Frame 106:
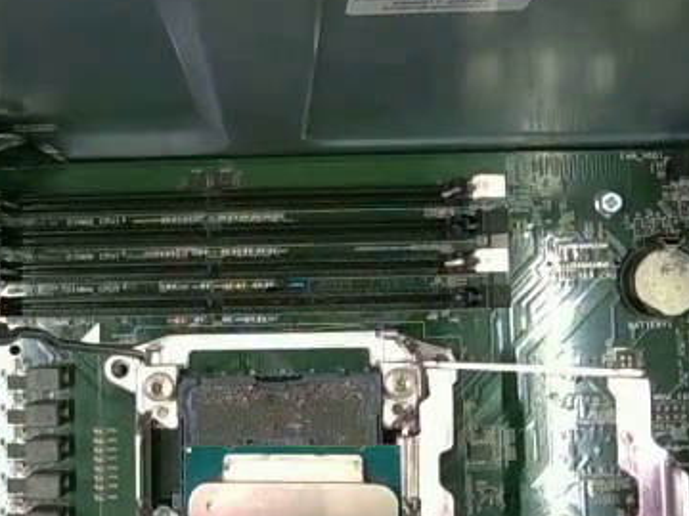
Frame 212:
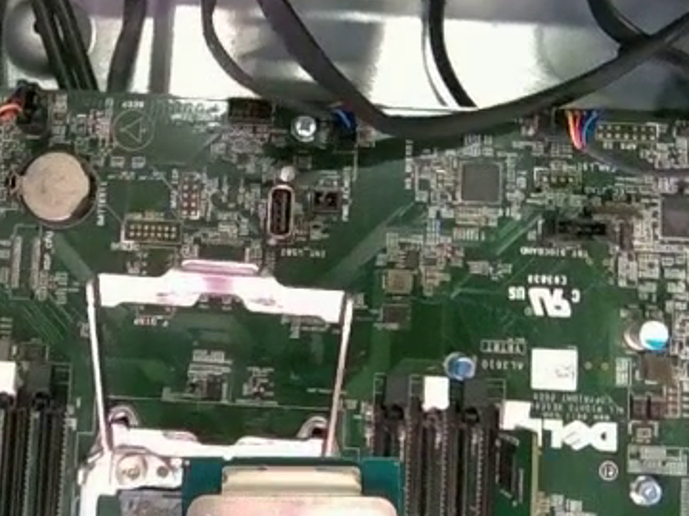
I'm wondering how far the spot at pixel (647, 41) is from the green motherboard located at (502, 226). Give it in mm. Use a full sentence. As the crow flies, the green motherboard located at (502, 226) to the spot at pixel (647, 41) is 63 mm.
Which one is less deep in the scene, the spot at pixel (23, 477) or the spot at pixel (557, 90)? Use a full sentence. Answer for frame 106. Depth-wise, of the spot at pixel (23, 477) and the spot at pixel (557, 90), the nearer is the spot at pixel (557, 90).
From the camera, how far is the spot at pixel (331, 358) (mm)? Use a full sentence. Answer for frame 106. Relative to the camera, the spot at pixel (331, 358) sits at a depth of 225 mm.
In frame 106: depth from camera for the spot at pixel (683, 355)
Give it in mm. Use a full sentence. The camera depth at the spot at pixel (683, 355) is 236 mm.
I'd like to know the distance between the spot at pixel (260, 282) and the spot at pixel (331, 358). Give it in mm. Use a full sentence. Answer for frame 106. The spot at pixel (260, 282) and the spot at pixel (331, 358) sit about 31 mm from each other.
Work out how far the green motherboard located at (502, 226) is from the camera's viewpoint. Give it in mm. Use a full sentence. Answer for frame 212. Seen from the camera, the green motherboard located at (502, 226) lies at a depth of 227 mm.
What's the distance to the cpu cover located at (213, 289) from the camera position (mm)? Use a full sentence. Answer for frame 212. The cpu cover located at (213, 289) sits 215 mm from the camera.
